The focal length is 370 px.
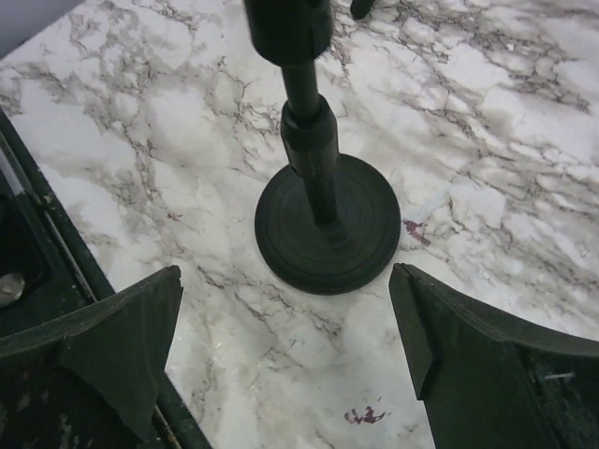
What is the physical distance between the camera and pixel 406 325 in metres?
0.134

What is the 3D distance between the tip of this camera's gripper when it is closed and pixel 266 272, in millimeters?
139

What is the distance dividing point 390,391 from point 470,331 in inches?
6.96

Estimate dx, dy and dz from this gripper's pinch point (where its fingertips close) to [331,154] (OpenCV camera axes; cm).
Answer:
(2.0, -5.5, 3.3)

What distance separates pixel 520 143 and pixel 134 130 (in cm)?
35.5

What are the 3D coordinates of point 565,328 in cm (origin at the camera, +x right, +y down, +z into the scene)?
(16.9, 6.5, 23.2)

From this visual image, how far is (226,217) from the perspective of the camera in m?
0.311

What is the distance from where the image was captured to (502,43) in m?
0.328

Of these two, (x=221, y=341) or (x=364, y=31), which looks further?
(x=364, y=31)

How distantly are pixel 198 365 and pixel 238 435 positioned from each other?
0.056m

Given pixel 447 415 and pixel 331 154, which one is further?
pixel 331 154

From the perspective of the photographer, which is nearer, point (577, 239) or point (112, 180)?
point (577, 239)

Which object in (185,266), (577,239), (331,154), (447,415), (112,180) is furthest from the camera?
(112,180)

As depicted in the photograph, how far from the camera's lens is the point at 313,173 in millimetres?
190

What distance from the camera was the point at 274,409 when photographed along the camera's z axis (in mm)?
246

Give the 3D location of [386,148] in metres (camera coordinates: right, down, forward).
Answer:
(0.070, -0.066, 0.308)

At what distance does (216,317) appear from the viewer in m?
0.279

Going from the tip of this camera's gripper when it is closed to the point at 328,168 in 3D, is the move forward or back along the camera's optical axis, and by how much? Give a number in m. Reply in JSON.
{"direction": "forward", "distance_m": 0.042}

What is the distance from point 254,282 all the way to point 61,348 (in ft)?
0.689

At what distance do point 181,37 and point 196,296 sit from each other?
0.302 metres

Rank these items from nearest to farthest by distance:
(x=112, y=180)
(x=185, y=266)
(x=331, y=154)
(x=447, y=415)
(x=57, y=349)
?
(x=57, y=349) → (x=447, y=415) → (x=331, y=154) → (x=185, y=266) → (x=112, y=180)

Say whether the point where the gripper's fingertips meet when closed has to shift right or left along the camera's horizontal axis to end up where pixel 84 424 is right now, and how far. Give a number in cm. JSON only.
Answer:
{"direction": "left", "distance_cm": 4.4}

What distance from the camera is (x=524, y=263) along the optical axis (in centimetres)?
25.2

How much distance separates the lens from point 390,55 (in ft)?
1.136

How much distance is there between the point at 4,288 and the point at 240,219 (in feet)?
0.707

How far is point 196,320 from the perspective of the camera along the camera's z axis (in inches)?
11.06

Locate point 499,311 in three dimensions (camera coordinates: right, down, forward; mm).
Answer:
(50, 21, 93)
